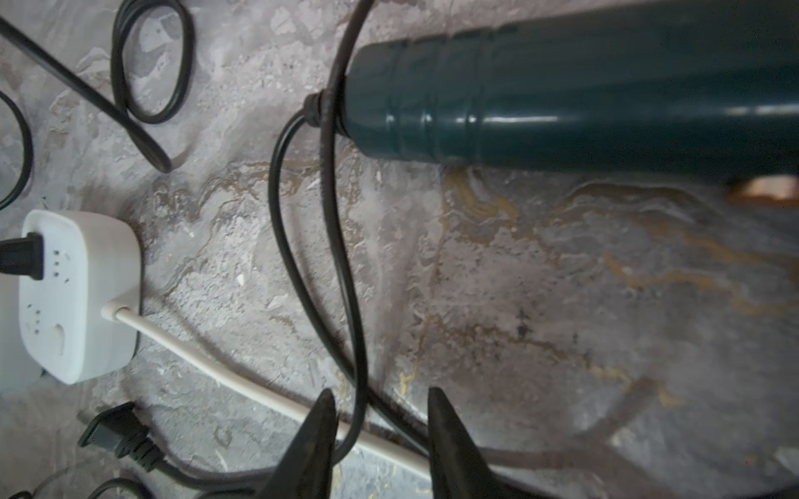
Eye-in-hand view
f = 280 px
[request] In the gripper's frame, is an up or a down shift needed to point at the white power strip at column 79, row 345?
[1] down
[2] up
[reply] [1] down
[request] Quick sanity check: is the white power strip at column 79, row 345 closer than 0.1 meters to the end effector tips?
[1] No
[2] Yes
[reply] [1] No
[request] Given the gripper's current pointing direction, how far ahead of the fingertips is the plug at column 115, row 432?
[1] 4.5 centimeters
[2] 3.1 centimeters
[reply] [1] 4.5 centimeters
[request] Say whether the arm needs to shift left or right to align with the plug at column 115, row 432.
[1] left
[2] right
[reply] [1] left
